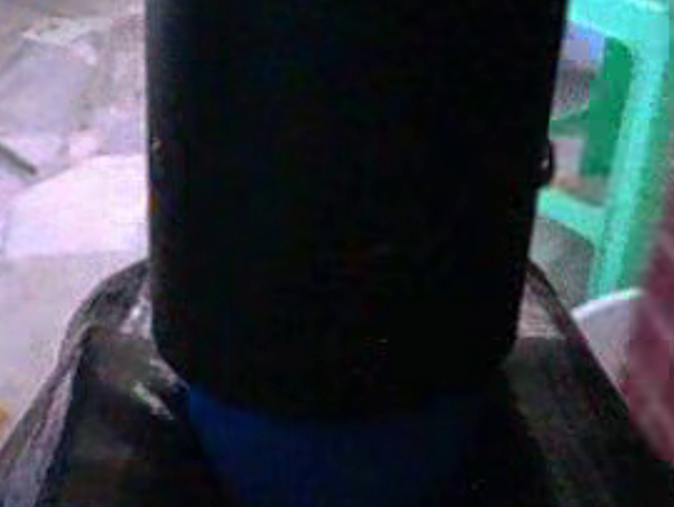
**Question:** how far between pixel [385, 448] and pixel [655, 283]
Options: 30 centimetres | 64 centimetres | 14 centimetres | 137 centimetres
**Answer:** 64 centimetres

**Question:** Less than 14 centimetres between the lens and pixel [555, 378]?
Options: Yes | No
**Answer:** Yes

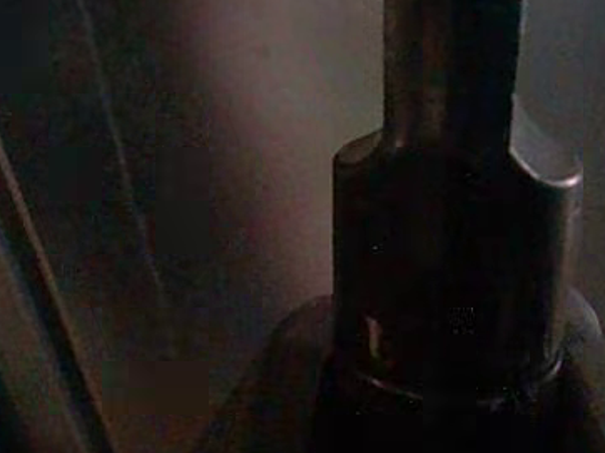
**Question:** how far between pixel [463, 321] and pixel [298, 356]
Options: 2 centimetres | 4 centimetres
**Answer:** 2 centimetres

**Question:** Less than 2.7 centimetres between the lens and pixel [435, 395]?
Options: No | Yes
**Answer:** No

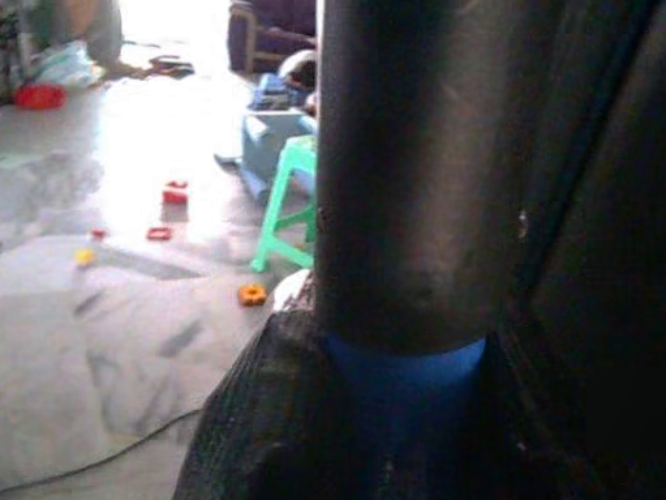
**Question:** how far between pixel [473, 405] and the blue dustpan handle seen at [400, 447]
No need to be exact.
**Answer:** 1 centimetre

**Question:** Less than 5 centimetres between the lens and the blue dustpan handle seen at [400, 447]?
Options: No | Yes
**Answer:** No

